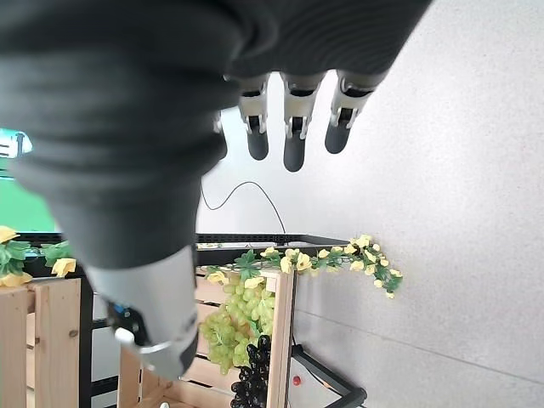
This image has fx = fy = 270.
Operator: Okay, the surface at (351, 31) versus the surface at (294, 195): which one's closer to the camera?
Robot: Looks like the surface at (351, 31).
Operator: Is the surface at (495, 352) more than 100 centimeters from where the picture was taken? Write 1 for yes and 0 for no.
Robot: 0
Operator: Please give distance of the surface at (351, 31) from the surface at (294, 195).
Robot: The distance is about 102.7 centimeters.
